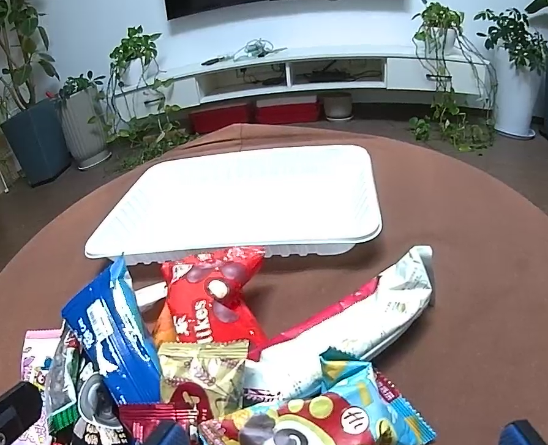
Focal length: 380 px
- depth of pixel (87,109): 186.3 cm.
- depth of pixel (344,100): 192.3 cm.
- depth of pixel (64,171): 215.7 cm.
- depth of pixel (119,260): 22.0 cm.
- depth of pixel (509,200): 34.5 cm.
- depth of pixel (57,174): 206.7 cm.
